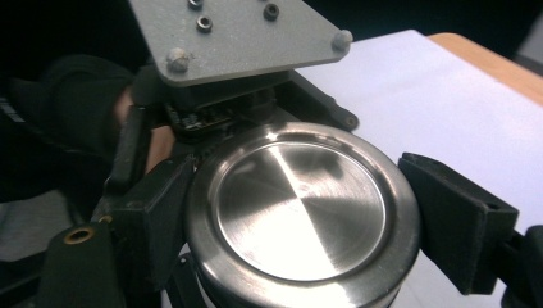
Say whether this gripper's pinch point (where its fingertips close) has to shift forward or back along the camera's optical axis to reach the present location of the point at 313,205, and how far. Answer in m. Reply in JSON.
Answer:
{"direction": "back", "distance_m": 0.036}

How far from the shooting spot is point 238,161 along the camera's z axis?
85mm

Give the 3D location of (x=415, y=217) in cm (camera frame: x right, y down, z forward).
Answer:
(3.9, 1.7, 7.5)

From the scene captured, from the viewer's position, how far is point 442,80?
0.419m

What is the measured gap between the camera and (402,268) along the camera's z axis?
6.7 cm

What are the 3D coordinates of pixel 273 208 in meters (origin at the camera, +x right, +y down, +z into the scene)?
(0.001, 0.015, 0.076)

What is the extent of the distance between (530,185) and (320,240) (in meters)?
0.333

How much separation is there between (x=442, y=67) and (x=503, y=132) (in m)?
0.154

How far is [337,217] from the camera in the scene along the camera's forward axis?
0.074 meters

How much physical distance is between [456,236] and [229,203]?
0.059 m

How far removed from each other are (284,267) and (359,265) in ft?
0.059

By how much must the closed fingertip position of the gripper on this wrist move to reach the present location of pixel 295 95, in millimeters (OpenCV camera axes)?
(3, -36, 21)

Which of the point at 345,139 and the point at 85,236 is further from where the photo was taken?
the point at 345,139

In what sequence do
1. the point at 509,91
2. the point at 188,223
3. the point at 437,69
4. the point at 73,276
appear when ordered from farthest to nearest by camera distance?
the point at 437,69 → the point at 509,91 → the point at 188,223 → the point at 73,276

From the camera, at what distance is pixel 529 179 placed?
11.39 inches

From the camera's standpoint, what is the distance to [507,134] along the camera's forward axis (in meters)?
0.336

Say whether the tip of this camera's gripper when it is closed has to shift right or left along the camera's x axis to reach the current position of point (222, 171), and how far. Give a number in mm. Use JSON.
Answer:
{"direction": "left", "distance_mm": 23}

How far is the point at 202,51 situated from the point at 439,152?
1.093 ft

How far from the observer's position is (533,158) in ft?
1.010

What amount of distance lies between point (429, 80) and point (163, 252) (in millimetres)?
465

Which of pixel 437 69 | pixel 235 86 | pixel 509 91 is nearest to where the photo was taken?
pixel 235 86

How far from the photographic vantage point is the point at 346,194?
78 millimetres

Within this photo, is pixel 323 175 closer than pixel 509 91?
Yes

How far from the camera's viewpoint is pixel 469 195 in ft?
0.219

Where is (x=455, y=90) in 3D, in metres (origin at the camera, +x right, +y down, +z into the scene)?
(0.269, -0.093, 0.401)

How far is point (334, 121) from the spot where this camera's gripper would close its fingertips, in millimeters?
40
